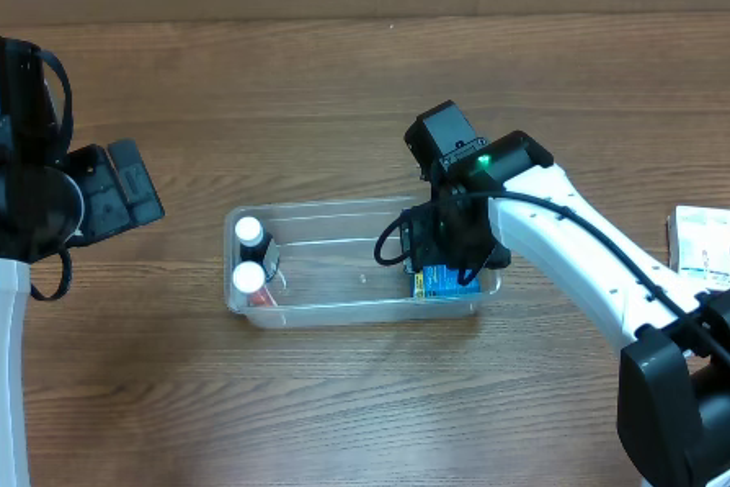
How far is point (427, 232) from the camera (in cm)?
78.3
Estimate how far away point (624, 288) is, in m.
0.500
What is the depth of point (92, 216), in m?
0.563
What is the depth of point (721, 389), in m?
0.498
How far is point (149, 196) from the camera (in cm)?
58.6
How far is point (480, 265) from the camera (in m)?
0.787
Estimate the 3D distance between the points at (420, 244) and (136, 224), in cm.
30.6
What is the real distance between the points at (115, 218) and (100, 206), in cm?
1.4
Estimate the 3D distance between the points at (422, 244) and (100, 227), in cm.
33.6
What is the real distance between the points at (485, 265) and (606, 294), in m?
0.290
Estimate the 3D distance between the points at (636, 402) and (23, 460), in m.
0.370
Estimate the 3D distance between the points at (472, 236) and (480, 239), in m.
0.012
